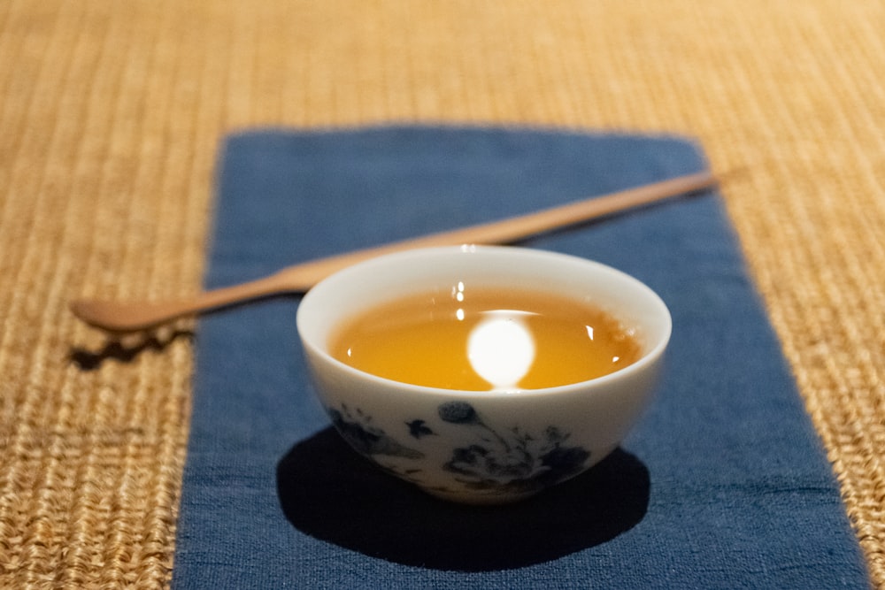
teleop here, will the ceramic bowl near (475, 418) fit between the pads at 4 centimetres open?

No

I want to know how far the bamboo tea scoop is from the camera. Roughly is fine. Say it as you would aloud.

Thirty-seven centimetres

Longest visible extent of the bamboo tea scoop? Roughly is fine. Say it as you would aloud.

Sixteen centimetres

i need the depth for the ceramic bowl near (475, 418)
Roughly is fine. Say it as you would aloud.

Twenty-six centimetres

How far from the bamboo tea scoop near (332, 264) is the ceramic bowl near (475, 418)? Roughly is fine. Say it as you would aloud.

Twelve centimetres

